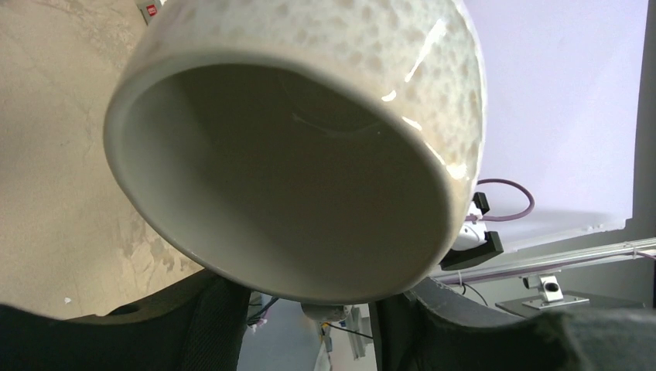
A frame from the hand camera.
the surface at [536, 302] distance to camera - 85.0 centimeters
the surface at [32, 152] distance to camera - 27.6 centimeters
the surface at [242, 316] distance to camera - 12.3 centimeters
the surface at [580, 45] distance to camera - 75.0 centimeters
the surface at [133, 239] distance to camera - 36.7 centimeters
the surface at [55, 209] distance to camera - 28.5 centimeters
